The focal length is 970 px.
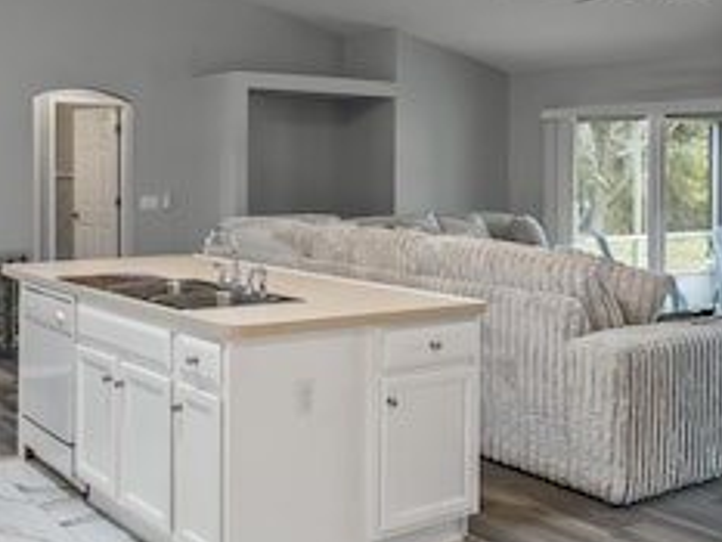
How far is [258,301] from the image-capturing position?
329 centimetres

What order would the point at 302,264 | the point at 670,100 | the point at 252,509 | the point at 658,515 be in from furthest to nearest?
1. the point at 670,100
2. the point at 302,264
3. the point at 658,515
4. the point at 252,509

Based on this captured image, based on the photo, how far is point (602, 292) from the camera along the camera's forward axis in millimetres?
4195

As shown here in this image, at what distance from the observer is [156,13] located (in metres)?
7.59

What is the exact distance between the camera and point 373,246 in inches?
199

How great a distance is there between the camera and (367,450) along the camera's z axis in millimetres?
3222

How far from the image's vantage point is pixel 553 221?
921 cm

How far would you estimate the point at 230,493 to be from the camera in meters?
2.92

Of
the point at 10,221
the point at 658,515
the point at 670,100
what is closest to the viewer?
the point at 658,515

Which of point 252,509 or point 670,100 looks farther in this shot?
point 670,100

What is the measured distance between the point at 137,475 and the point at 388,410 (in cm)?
87

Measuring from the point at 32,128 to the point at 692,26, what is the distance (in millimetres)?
4831

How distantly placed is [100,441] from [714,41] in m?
5.82

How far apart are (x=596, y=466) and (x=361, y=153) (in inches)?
208

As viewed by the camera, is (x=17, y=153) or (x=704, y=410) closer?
(x=704, y=410)

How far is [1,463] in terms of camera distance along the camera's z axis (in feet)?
13.8

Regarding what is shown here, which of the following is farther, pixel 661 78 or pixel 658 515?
pixel 661 78

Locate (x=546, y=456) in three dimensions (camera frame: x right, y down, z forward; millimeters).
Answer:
(717, 729, 4270)

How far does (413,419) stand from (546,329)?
1.01 metres

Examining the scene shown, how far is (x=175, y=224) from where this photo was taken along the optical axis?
7800 mm

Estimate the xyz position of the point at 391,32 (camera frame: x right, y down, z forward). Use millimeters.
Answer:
(253, -2097, 8508)

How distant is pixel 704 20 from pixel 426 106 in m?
2.47

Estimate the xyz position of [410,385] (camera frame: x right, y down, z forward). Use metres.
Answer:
(0.14, 0.36, 3.28)
